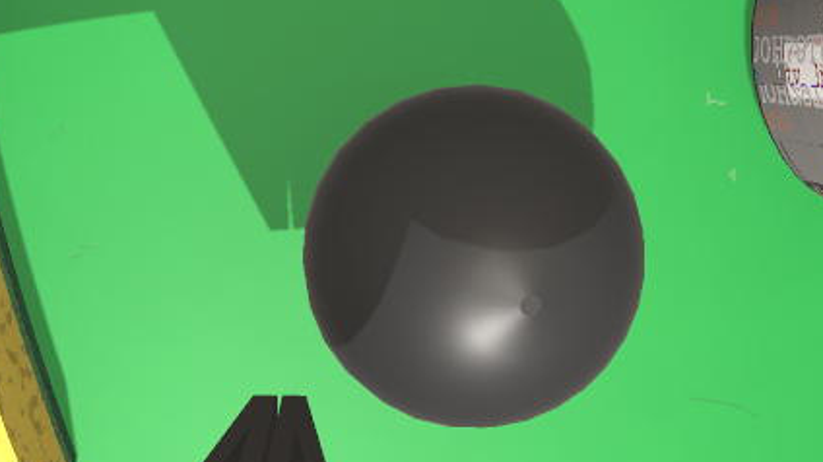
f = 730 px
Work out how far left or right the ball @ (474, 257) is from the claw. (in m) Approximately 0.026m to the right.
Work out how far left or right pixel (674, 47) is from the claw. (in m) Approximately 0.081m to the right.
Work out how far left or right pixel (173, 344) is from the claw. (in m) Approximately 0.026m to the left.
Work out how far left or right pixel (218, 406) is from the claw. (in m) Approximately 0.018m to the left.
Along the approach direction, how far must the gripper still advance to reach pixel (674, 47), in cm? 5.9cm more.
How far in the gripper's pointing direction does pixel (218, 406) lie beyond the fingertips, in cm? Approx. 4.1cm.
